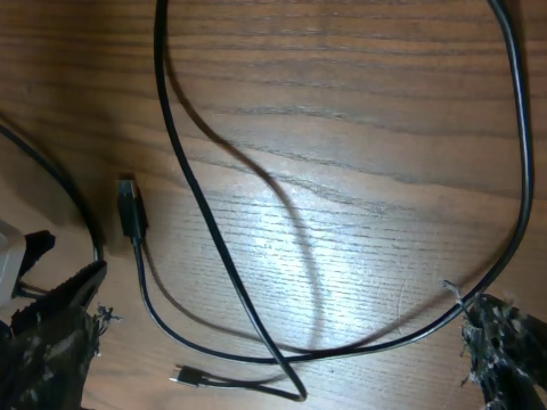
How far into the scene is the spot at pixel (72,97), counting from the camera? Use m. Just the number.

0.221

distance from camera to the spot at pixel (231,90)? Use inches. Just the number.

7.7

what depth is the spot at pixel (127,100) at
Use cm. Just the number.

21.3

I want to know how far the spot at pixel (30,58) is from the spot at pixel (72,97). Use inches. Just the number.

1.3

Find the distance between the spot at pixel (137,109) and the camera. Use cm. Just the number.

21.4

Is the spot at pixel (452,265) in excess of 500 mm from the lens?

no

